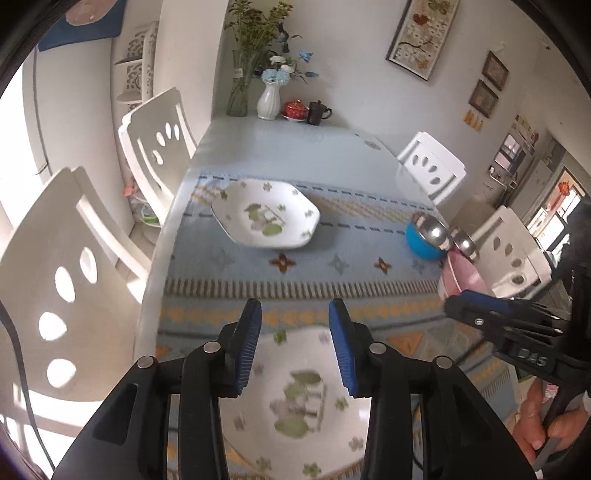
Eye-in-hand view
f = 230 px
Please give distance of the patterned blue cloth located at (332, 266) from the dark mug located at (318, 113). Answer in a sentence. Answer: They're about 76.8 centimeters apart.
Camera distance of the red pot located at (296, 109)? Answer in a sentence. Answer: The camera is 81.9 centimeters from the red pot located at (296, 109).
At what distance from the camera does the white vase located at (268, 100) appear? Tell me briefly. Answer: 75.7 centimeters, roughly.
is the patterned blue cloth located at (332, 266) behind the spot at (263, 169) depth-wise
Return a boolean. Answer: false
I want to know how far the spot at (171, 317) is from the camera. Answer in a sentence. Answer: The depth is 26.6 centimeters.
Am I right that the matching plate located at (266, 218) is closer to the camera than the dark mug located at (318, 113), or not? Return a boolean. Answer: true
